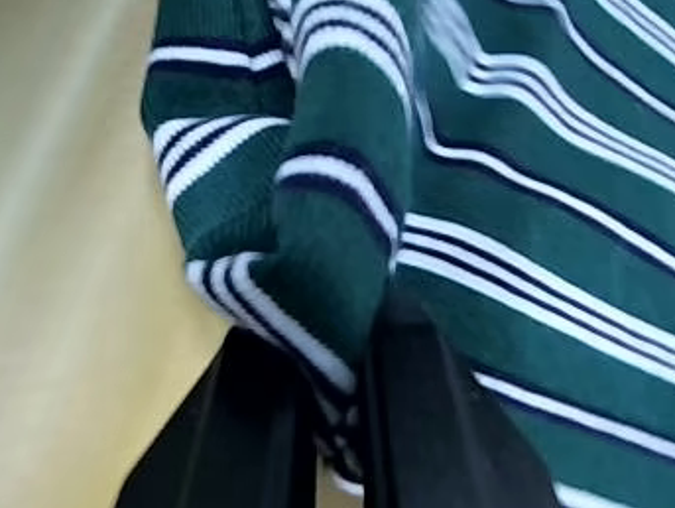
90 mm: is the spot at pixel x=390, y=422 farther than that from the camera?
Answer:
No.
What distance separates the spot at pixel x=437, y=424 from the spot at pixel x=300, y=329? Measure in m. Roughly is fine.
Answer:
Straight line: 0.02 m.
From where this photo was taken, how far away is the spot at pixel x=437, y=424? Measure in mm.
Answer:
The camera is 65 mm from the spot at pixel x=437, y=424.
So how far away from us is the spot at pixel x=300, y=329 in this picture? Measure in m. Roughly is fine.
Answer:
The spot at pixel x=300, y=329 sits about 0.07 m away.
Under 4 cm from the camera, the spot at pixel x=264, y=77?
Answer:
No.
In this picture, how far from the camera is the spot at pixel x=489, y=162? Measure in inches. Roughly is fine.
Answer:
Roughly 5 in.
